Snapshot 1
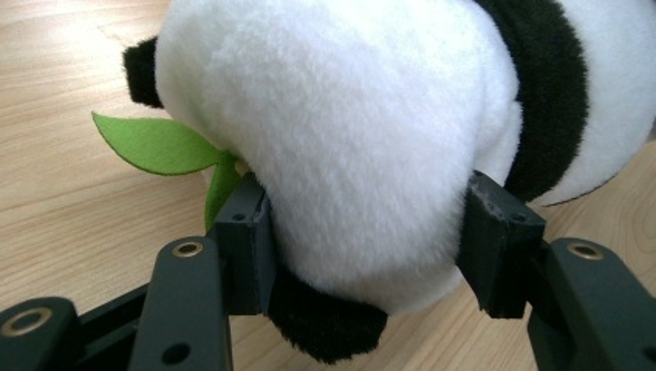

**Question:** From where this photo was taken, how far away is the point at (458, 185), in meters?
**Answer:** 0.081m

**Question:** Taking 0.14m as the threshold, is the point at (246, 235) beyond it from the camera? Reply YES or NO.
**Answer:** NO

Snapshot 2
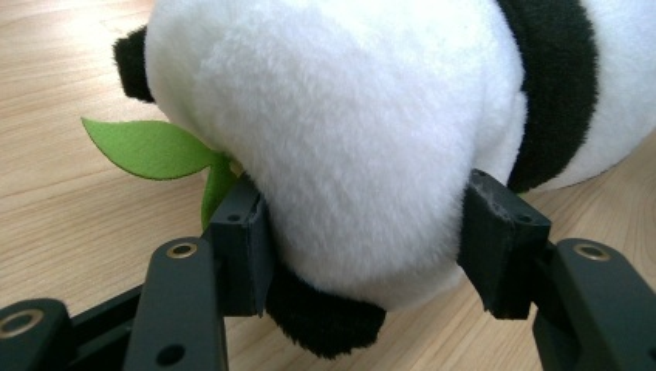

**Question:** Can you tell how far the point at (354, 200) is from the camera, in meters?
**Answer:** 0.072m

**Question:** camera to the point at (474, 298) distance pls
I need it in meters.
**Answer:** 0.162m

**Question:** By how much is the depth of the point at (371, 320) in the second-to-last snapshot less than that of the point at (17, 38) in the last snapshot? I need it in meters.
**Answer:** 0.104m

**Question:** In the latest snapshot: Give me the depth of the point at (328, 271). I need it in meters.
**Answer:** 0.080m

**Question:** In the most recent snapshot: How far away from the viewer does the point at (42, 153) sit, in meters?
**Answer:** 0.152m

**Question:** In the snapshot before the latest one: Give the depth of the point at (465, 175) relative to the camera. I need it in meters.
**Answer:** 0.082m

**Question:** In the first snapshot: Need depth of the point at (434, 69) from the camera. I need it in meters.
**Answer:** 0.078m

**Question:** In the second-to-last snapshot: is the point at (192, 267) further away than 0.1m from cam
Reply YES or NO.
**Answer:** NO

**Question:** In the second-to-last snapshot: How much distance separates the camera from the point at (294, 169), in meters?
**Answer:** 0.081m

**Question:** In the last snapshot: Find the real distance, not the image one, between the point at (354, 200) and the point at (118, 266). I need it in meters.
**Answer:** 0.110m

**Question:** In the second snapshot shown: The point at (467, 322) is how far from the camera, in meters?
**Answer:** 0.153m

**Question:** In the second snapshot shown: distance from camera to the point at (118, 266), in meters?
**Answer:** 0.131m

